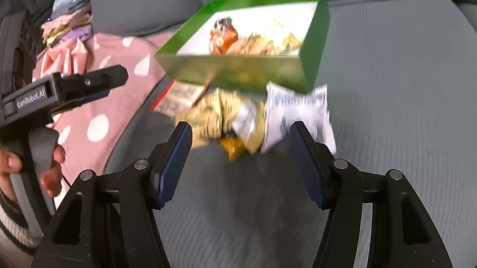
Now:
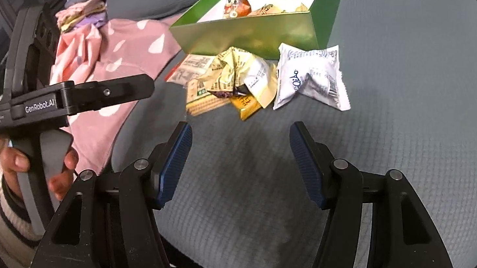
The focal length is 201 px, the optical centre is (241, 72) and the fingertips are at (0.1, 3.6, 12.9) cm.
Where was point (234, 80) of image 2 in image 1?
[222, 125]
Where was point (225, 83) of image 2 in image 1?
[213, 129]
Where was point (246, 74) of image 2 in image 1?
[234, 119]
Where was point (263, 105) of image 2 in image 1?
[251, 150]
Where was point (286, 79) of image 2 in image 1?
[273, 125]
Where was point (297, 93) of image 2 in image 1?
[284, 138]
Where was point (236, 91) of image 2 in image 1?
[224, 135]
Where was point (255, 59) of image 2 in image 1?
[242, 104]
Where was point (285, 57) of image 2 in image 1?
[273, 101]
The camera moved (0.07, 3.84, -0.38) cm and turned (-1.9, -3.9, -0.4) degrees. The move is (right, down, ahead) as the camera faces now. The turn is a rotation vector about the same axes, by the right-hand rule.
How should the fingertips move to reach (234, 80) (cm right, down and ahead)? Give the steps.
In image 1: (222, 125)
Lens distortion: small
Corrected for the turn = (222, 125) rotated by (1.9, 3.9, 0.4) degrees = (235, 118)
Disparity in y = 118 - 80 = 38 px
Pixels from centre = 118 - 72 = 46 px
Depth = (focal length · move down - pixels from centre · move ahead) / disparity = (201 · 3.84 - 46 · (-0.38)) / 38 = (771.84 - (-17.48)) / 38 = 789.32 / 38 = 20.8 cm
Right of the camera = (x - centre x) · depth / focal length = (234 - 241) · 20.8 / 201 = -0.7 cm
Down from the camera = (y - centre y) · depth / focal length = (80 - 72) · 20.8 / 201 = 0.8 cm
From the fingertips = (right, down, depth) - fingertips = (-0.7, 0.8, 20.8) - (0.1, 3.6, 12.9) = (-0.8, -2.8, 7.9) cm
Would the fingertips close on that exact spot? no
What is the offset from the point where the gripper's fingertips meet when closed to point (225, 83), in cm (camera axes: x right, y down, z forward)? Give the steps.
In image 1: (213, 129)
Lens distortion: small
Corrected for the turn = (213, 129) rotated by (1.9, 3.9, 0.4) degrees = (227, 121)
Disparity in y = 121 - 83 = 38 px
Pixels from centre = 121 - 72 = 49 px
Depth = (focal length · move down - pixels from centre · move ahead) / disparity = (201 · 3.84 - 49 · (-0.38)) / 38 = (771.84 - (-18.62)) / 38 = 790.46 / 38 = 20.8 cm
Right of the camera = (x - centre x) · depth / focal length = (225 - 241) · 20.8 / 201 = -1.7 cm
Down from the camera = (y - centre y) · depth / focal length = (83 - 72) · 20.8 / 201 = 1.1 cm
From the fingertips = (right, down, depth) - fingertips = (-1.7, 1.1, 20.8) - (0.1, 3.6, 12.9) = (-1.8, -2.5, 7.9) cm
Would the fingertips close on that exact spot? no
